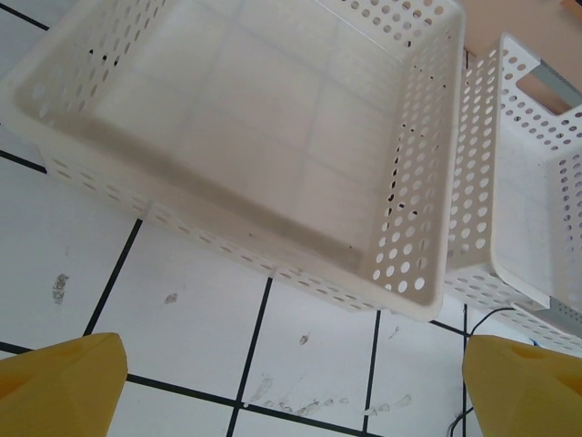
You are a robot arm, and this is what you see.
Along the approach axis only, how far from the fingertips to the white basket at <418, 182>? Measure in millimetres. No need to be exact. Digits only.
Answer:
209
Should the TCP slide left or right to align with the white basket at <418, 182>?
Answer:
right
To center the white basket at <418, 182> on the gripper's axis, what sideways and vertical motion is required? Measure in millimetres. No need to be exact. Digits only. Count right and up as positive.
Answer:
[103, -30]
